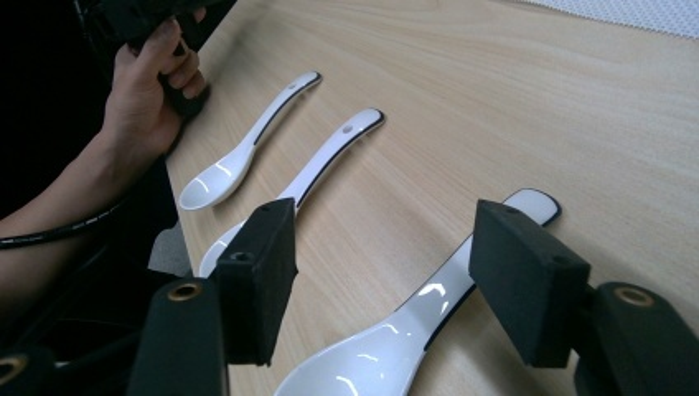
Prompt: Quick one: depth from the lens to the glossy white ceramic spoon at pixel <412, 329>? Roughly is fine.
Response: About 5 inches.

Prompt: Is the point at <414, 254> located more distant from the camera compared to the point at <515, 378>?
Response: Yes.

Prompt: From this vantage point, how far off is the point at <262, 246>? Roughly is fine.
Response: About 3 inches.

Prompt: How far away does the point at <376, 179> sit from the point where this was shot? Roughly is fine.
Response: About 7 inches.

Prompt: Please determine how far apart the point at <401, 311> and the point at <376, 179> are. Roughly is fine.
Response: About 3 inches.

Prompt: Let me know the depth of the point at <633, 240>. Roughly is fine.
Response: About 4 inches.

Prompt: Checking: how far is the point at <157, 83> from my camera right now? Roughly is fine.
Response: About 13 inches.

